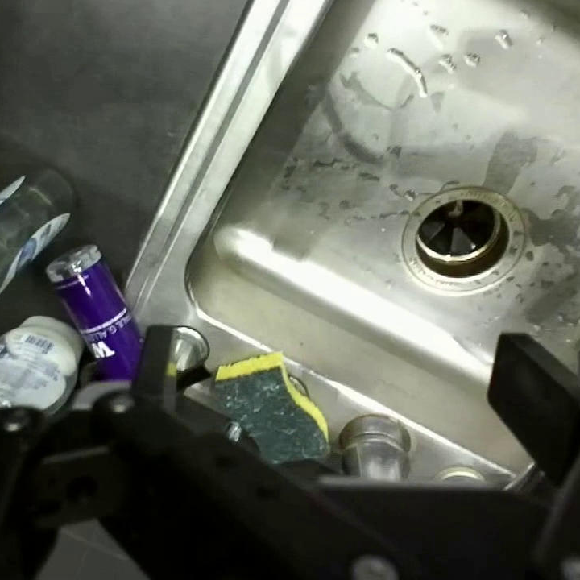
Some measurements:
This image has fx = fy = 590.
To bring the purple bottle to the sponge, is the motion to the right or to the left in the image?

right

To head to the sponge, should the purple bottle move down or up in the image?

down

